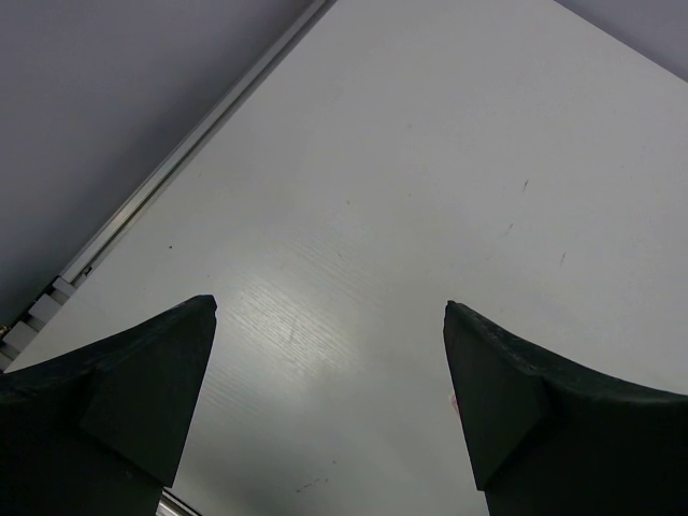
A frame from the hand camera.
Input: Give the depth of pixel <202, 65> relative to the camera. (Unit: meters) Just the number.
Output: 0.424
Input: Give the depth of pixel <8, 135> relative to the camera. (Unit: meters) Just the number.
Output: 0.286
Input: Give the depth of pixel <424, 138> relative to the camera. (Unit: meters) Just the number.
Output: 0.456
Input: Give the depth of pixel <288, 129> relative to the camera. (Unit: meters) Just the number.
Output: 0.438
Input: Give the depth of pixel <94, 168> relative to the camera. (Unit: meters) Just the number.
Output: 0.373
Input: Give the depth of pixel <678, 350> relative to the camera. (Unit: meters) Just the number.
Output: 0.425
